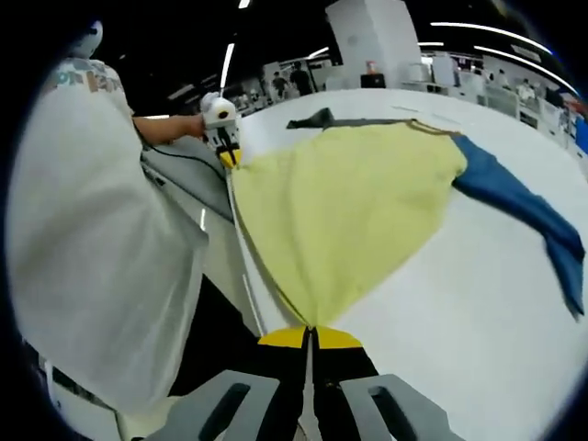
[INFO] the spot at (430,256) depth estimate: 12.8 cm
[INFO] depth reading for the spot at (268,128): 66.3 cm
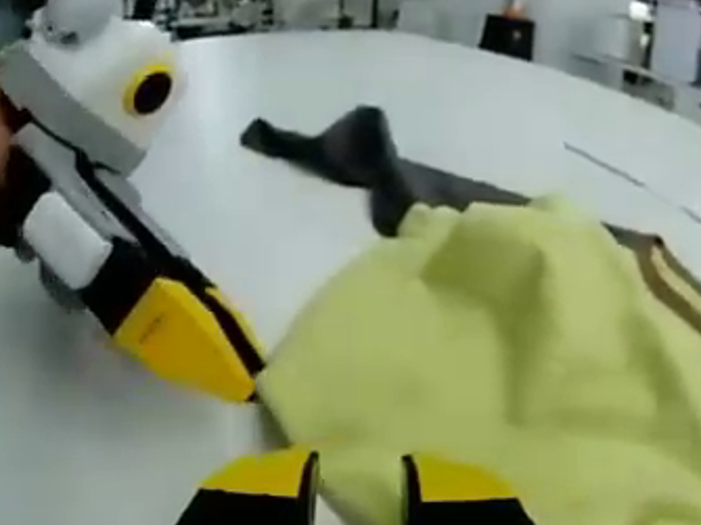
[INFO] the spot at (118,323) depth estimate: 12.8 cm
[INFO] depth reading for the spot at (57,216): 12.0 cm
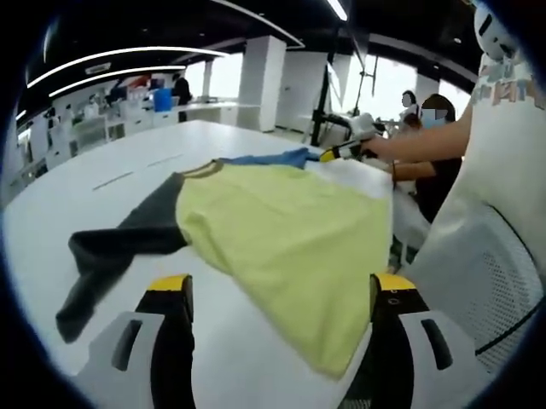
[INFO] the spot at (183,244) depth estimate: 20.5 cm
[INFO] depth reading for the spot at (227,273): 18.4 cm
